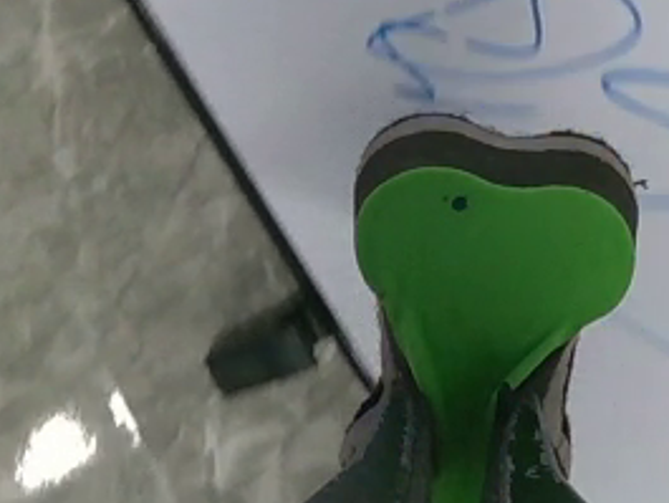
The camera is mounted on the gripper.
pixel <347, 307> depth value: 10.5 in.
proximity winner the blue scribbles seen at <546, 11> vs the green eraser seen at <491, 248>: The green eraser.
distance camera to pixel <39, 453>: 11.3 in.
distance from camera to pixel <155, 466>: 11.7 in.
